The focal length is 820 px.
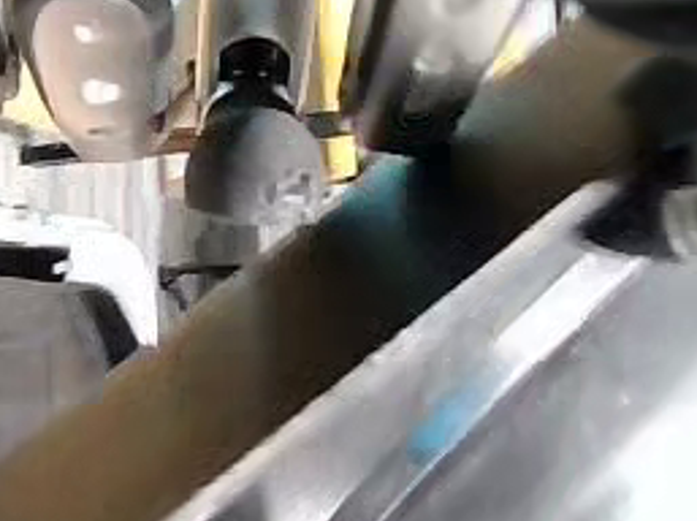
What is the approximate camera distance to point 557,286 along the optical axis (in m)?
0.115

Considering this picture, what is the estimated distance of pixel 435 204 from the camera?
103 mm

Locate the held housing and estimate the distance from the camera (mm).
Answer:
[446, 435], 129 mm

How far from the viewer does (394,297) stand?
9.4 centimetres

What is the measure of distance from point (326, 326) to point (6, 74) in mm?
51

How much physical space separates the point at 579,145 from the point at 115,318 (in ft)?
1.197

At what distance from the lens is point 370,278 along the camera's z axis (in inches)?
3.85

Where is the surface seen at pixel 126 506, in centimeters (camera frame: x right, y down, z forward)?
(-2.2, 2.5, 8.2)

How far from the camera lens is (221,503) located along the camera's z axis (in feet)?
0.270

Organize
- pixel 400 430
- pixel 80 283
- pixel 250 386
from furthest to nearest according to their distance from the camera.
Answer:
pixel 80 283 → pixel 400 430 → pixel 250 386

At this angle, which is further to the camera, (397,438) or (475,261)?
(397,438)

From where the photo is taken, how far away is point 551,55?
11.6cm

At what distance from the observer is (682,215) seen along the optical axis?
0.096 m

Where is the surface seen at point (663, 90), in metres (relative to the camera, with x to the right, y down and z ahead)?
(0.032, -0.018, 0.096)

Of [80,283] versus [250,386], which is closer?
[250,386]

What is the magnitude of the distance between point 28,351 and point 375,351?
294 millimetres

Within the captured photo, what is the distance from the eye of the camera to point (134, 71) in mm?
98

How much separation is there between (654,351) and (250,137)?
0.083 m
